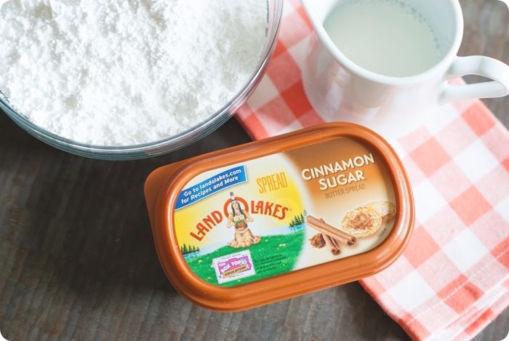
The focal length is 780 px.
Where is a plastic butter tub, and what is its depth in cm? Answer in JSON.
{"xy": [280, 217], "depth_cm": 39.2}
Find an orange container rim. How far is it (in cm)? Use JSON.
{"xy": [291, 278], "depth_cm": 38.7}
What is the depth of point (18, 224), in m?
0.43
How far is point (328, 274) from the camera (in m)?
0.39
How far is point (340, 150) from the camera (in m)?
0.40
